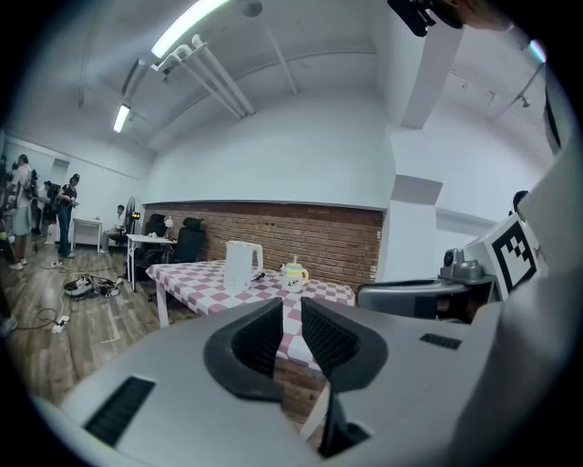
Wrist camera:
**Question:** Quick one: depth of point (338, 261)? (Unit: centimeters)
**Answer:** 119.7

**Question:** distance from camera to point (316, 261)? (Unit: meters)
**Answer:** 1.257

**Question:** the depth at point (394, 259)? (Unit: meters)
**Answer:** 0.879

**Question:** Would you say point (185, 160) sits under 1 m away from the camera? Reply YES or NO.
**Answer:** NO

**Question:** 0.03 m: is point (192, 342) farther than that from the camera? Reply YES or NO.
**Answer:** YES

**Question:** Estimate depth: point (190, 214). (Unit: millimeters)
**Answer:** 1928

